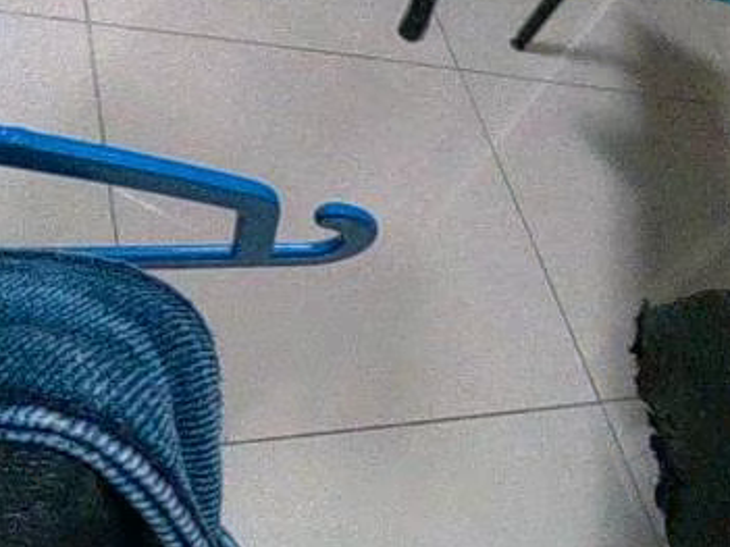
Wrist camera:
Need depth of point (550, 518) from the camera. Answer in inches. A rough figure will do. Number only.
=> 35
how much deeper in the frame is point (593, 369) than point (50, 414)
Answer in inches. A rough figure will do. Number only.
=> 37
Please tell me whether point (9, 433) or point (304, 67) is farther from the camera.
=> point (304, 67)
need distance point (550, 518) to point (9, 433)
Answer in inches. A rough figure will do. Number only.
=> 34
How far away does point (313, 40) sit from the point where this was shot? Answer in inches. A rough figure will do. Number only.
=> 43
How far back from the lens is point (562, 296)? Answer in inches. A rough figure will do. Number only.
=> 41
